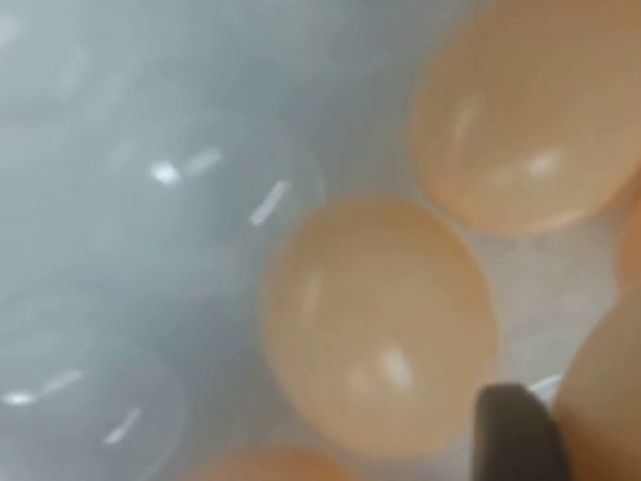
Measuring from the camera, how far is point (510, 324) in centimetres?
24.1

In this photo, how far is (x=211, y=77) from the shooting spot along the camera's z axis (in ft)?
0.82

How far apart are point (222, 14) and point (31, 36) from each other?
4.3 centimetres

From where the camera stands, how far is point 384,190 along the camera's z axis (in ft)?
0.80

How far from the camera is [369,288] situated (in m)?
0.21

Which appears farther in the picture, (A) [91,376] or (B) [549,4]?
(A) [91,376]

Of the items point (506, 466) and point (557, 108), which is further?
point (557, 108)

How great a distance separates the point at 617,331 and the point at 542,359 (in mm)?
124

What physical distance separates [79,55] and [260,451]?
0.315ft

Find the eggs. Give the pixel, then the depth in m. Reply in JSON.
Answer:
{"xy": [376, 322], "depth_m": 0.210}

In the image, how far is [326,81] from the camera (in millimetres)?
246

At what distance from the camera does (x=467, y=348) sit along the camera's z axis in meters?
0.22

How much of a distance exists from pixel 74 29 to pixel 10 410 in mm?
87

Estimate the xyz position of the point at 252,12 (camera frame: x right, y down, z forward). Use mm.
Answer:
(-15, -50, 247)

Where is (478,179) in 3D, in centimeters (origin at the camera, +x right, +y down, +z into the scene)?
(2.9, -1.1, 20.9)

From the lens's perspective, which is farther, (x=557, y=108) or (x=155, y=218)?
(x=155, y=218)

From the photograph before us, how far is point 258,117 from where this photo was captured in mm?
248

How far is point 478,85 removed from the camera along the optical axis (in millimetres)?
206
